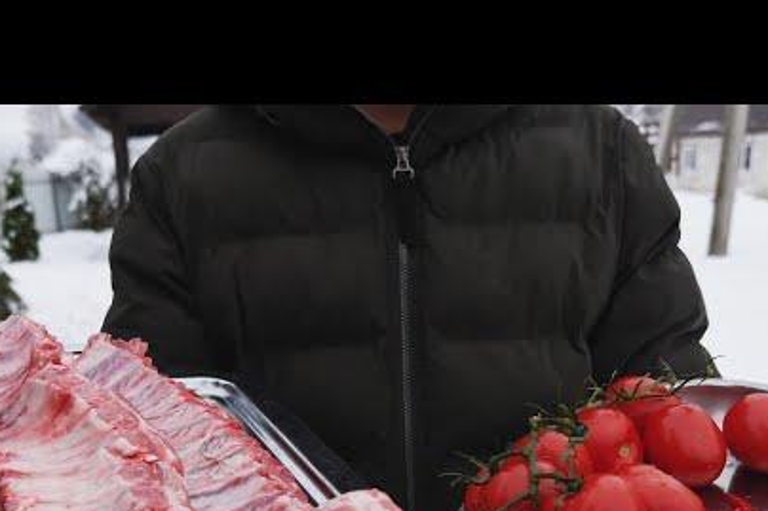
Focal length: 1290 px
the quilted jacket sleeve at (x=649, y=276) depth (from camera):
1.37 m.
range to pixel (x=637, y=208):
1.35 m.
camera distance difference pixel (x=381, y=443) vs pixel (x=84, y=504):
0.39 m.
